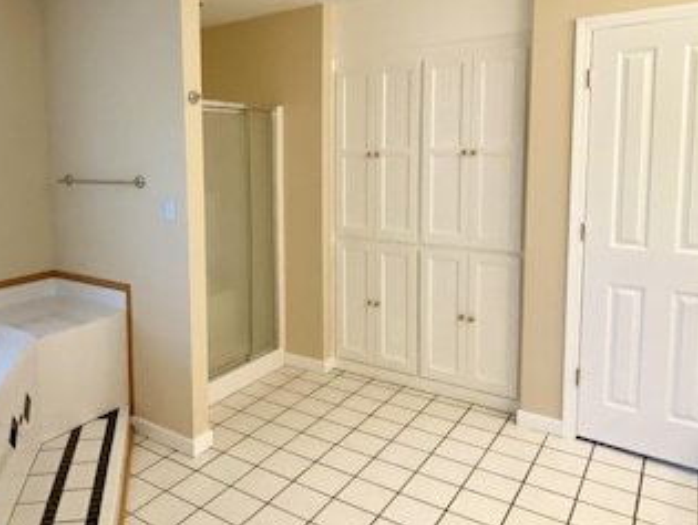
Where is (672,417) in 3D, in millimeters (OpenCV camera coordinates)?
(1315, 637, 2885)

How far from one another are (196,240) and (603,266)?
1834 mm

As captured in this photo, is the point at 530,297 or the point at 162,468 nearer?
the point at 162,468

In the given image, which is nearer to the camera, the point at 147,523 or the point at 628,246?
the point at 147,523

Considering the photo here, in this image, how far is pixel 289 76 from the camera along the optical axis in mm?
3498

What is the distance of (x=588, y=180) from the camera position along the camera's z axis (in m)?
2.83

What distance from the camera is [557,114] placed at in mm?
2829

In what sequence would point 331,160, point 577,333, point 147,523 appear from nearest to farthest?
point 147,523
point 577,333
point 331,160

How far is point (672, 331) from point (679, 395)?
10.8 inches

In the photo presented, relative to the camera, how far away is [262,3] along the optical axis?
320 cm

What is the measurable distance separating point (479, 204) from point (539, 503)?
141 centimetres

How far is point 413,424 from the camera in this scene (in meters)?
3.14

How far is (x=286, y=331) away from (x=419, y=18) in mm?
2081

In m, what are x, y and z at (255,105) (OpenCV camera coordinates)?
(-0.63, -1.04, 3.61)

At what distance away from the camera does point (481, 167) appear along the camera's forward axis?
3.16 metres

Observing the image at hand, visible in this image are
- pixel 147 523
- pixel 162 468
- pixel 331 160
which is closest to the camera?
pixel 147 523

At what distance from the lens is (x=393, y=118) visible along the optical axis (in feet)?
10.9

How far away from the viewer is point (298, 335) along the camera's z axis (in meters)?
3.82

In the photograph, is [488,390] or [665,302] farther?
[488,390]

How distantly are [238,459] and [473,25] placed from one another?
8.01 ft

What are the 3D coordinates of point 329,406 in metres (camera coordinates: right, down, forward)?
(-0.15, 0.78, 3.29)

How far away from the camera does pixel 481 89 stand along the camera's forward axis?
10.1 feet

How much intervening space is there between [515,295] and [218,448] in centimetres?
169
